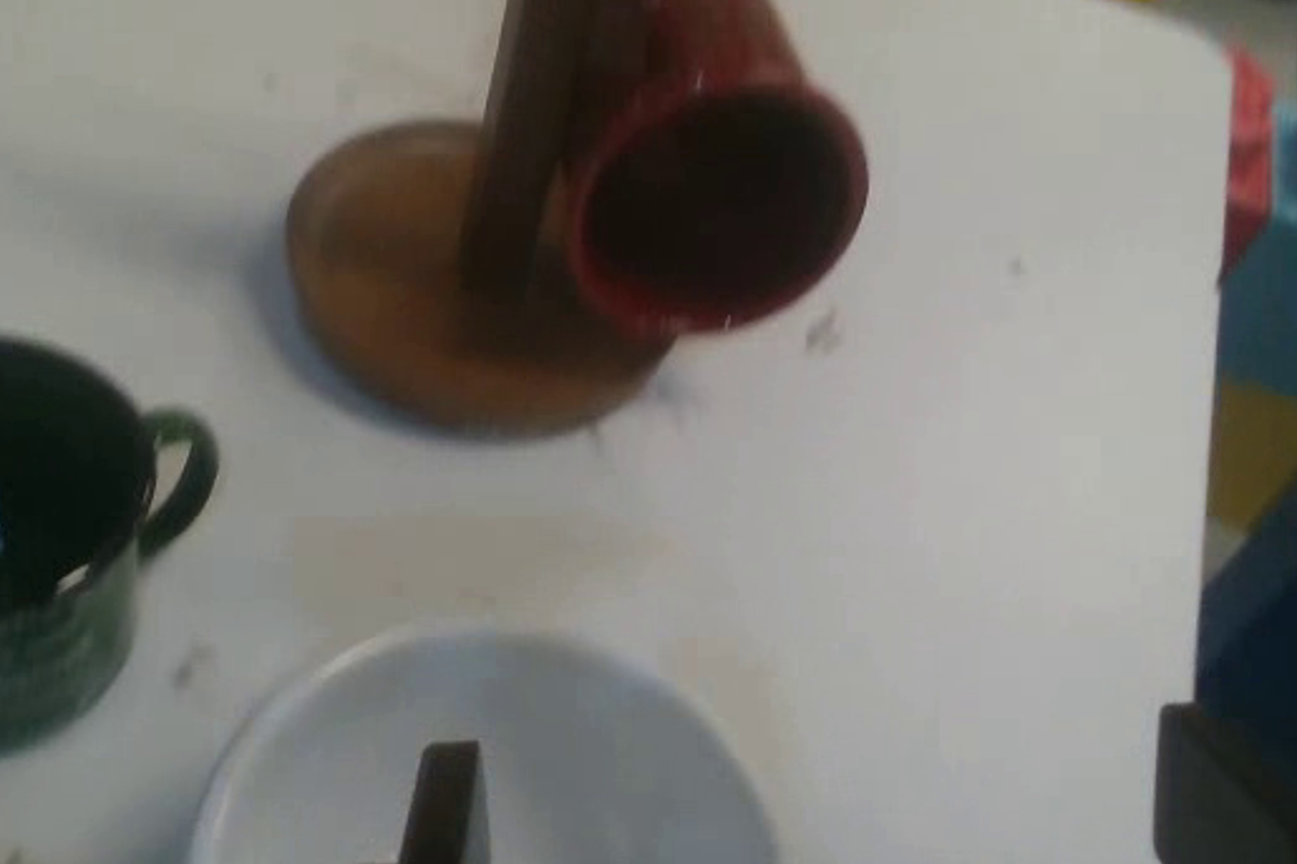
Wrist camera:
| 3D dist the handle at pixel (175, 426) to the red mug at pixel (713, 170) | 224 mm |
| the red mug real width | 94 mm |
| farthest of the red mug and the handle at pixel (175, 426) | the red mug |
